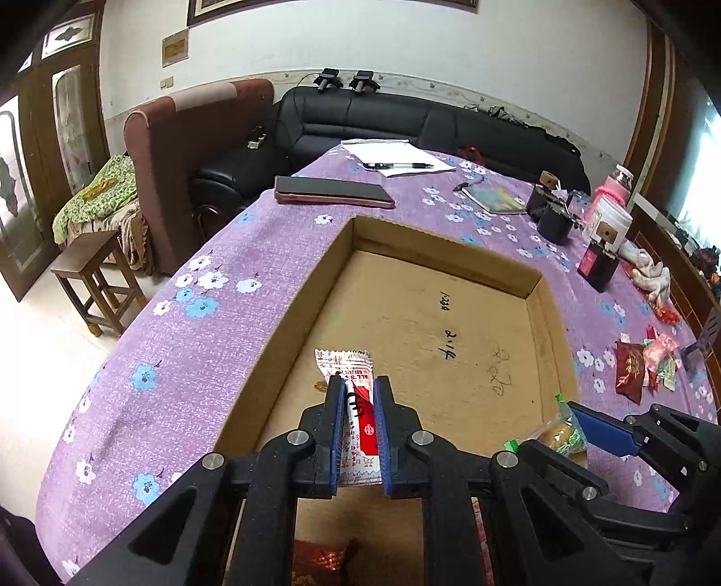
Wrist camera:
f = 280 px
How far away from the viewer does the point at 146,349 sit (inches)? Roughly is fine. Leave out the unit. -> 7
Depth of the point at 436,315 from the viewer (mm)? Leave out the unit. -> 226
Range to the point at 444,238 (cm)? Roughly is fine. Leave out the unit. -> 24
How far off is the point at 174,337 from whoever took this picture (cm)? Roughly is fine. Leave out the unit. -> 18
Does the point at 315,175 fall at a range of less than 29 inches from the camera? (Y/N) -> Y
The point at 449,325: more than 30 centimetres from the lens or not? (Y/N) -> N
